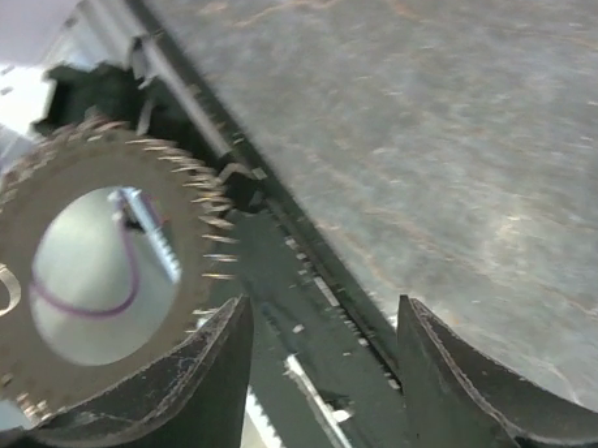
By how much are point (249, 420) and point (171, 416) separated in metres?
0.445

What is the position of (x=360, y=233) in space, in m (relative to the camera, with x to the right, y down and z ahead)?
(0.052, 0.009, 0.470)

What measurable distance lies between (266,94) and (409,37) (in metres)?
0.152

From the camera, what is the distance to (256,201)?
0.537 metres

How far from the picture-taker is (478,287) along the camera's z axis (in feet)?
1.333

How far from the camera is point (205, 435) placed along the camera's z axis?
9.0 centimetres

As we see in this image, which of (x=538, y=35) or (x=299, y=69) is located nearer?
(x=538, y=35)

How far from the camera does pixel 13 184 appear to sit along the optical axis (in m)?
0.226

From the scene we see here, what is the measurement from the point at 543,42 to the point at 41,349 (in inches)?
15.29

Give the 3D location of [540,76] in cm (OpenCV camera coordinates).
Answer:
(18.0, -11.0, 41.0)

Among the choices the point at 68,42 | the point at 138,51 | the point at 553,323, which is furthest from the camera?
the point at 68,42

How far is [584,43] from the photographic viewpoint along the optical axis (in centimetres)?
39.6

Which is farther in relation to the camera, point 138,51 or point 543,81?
point 138,51

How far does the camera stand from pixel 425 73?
1.519 ft

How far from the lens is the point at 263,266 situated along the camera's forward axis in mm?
515

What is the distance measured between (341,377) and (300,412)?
0.049m

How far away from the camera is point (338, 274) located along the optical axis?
18.71 inches

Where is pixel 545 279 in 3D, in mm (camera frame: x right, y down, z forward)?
(172, 39, 381)

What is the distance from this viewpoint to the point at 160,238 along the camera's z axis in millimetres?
596

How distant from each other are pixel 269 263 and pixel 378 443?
18.3 cm

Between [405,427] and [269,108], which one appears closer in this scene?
[405,427]

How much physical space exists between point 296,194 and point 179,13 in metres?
0.286

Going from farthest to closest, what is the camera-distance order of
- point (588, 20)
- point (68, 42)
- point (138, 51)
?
point (68, 42), point (138, 51), point (588, 20)
